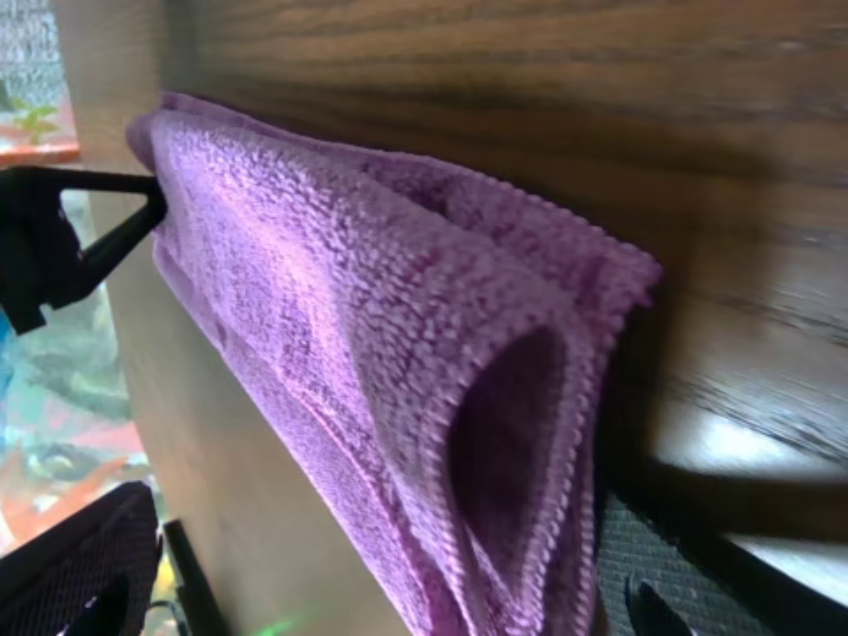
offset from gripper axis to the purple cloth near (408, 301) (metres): 0.01 to the right, then 0.04 up
